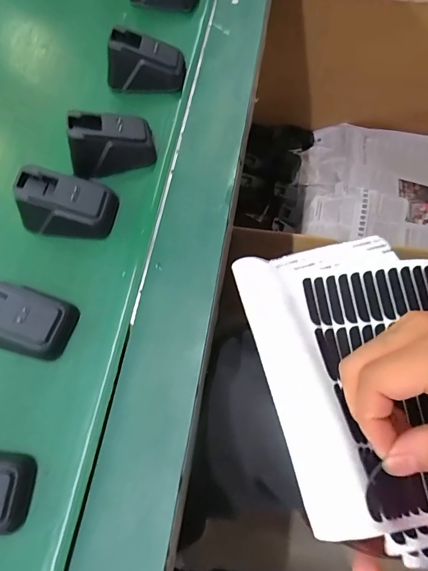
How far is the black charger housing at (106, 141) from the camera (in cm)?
31.6
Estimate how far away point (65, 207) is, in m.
0.272
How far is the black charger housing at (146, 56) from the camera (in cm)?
35.3
